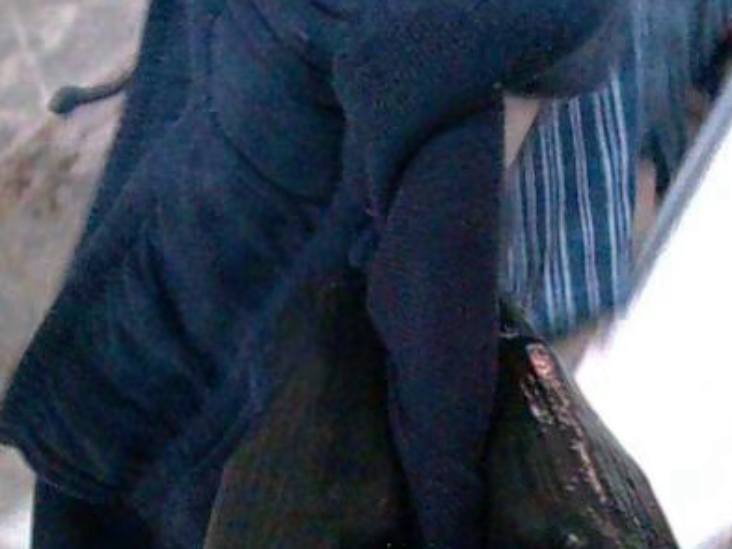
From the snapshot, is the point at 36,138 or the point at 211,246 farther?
the point at 36,138

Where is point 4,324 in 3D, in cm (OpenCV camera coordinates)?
(-47.2, 6.6, 96.6)

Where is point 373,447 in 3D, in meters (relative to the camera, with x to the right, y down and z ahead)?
(0.001, 0.014, 0.061)

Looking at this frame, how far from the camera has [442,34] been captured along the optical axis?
0.066m

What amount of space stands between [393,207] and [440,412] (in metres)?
0.018

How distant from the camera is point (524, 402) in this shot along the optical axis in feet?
0.210

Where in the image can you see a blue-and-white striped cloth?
[585, 196]

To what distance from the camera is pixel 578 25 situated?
2.62 inches

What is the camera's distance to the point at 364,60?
69 millimetres

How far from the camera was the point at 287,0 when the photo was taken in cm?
9.1

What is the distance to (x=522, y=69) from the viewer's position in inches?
2.59

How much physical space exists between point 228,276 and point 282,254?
11mm

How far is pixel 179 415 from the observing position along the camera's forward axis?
4.88 inches

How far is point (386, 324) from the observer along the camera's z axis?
2.60 inches

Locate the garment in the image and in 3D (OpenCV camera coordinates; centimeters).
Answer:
(308, 160), at (-0.8, -1.5, 10.0)

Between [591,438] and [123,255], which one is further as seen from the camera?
[123,255]

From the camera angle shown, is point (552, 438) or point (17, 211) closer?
point (552, 438)

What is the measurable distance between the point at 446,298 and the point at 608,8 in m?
0.030
